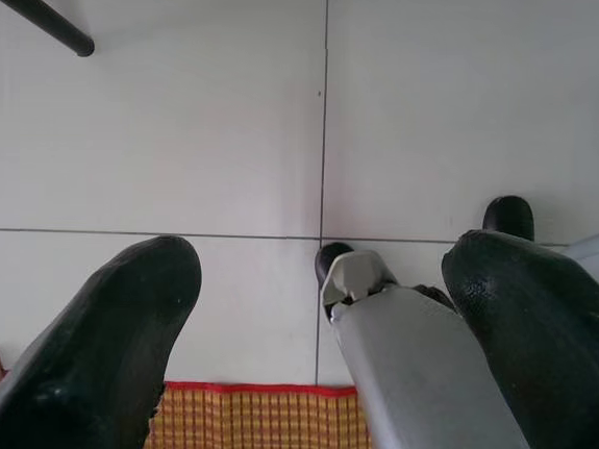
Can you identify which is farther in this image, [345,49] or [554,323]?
[345,49]

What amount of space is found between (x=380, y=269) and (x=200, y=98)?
0.424 m

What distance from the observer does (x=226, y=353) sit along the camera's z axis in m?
0.618

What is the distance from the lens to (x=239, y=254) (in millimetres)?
628

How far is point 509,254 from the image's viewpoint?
81 mm

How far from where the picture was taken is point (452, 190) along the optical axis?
0.622 metres

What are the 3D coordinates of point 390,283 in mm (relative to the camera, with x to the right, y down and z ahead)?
(68, 45, 321)

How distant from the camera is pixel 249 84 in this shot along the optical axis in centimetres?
62.2

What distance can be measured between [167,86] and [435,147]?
1.326 feet

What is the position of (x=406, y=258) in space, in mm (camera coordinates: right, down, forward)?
(156, 50, 622)

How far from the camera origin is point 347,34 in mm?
619

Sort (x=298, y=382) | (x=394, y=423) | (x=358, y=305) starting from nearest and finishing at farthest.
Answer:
(x=394, y=423) < (x=358, y=305) < (x=298, y=382)

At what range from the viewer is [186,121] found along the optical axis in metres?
0.624

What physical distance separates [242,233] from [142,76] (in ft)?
0.902

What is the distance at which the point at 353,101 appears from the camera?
62.1 centimetres

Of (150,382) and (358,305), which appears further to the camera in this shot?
(358,305)

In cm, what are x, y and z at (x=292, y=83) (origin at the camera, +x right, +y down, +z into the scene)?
(-1.1, -20.6, 62.1)

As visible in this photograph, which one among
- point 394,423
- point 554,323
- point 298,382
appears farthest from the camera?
point 298,382

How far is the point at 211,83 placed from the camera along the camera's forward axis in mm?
622

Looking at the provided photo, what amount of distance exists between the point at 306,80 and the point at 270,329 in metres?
0.369

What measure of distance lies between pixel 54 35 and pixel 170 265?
612 millimetres

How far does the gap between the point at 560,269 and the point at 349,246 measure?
55.6cm

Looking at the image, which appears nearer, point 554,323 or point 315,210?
point 554,323
